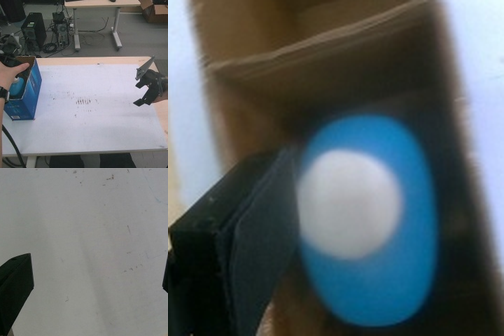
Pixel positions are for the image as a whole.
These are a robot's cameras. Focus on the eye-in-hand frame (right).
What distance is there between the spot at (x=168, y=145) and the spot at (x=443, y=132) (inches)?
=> approx. 9.3 inches
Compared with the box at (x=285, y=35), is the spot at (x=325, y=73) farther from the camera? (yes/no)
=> no
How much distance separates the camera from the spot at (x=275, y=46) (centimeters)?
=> approx. 26.4 centimeters
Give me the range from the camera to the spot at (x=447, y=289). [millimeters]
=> approx. 303 millimeters
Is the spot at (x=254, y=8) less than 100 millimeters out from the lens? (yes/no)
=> no
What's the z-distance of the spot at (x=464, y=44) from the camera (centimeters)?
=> approx. 30.7 centimeters
